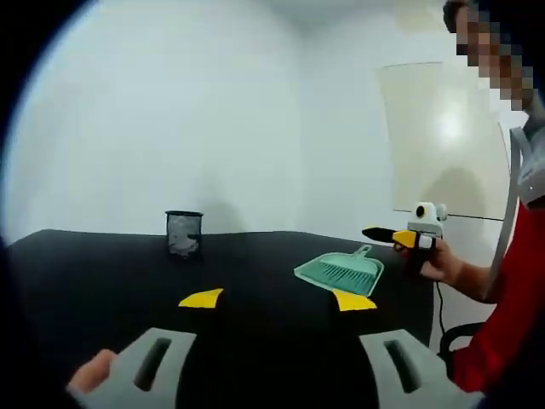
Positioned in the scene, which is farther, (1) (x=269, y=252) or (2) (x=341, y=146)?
(2) (x=341, y=146)

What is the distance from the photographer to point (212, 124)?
62.7cm

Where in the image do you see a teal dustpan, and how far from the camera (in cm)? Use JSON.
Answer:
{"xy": [339, 273], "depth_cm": 30.8}

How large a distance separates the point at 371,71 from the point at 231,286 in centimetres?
109.2

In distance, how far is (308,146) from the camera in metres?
0.943

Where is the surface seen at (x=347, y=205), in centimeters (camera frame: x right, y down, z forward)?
(31.8, -2.0, 77.6)

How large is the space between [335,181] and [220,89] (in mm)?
679

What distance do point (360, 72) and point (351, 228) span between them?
0.847 meters

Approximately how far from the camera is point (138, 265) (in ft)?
0.786

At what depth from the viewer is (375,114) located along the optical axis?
0.661 meters

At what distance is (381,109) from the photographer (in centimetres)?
63.6

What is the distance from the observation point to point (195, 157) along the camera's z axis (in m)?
0.602

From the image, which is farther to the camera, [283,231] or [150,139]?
[283,231]

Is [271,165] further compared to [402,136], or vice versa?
[271,165]

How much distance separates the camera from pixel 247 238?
650 millimetres

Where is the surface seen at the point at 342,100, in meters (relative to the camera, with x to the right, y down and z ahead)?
(0.344, -0.578, 0.783)

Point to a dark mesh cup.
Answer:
(182,233)

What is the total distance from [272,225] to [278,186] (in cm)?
19.8

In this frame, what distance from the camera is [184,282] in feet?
0.746
